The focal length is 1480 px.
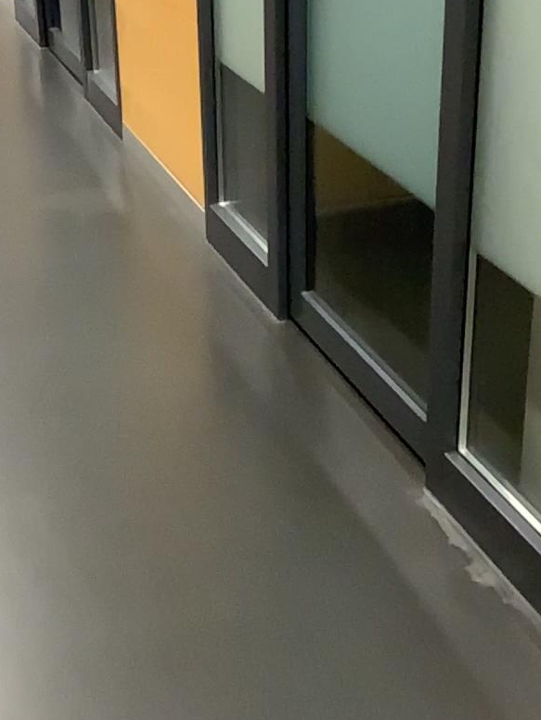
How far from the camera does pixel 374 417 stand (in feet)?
10.2

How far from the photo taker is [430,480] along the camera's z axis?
2.85m

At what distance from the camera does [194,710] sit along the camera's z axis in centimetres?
224

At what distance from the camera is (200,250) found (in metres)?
4.06

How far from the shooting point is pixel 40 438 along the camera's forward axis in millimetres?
3055

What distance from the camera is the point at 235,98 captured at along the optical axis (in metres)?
3.72

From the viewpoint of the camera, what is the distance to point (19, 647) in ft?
7.83

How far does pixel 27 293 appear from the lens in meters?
3.80

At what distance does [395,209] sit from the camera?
12.9 feet
